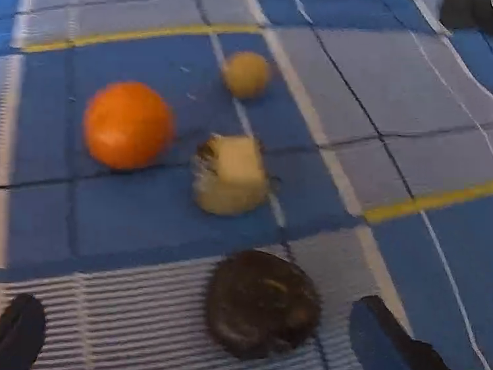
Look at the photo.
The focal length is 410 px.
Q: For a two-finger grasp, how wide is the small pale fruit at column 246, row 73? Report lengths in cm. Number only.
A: 2.6
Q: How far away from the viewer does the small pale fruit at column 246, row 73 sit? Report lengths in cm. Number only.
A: 21.8
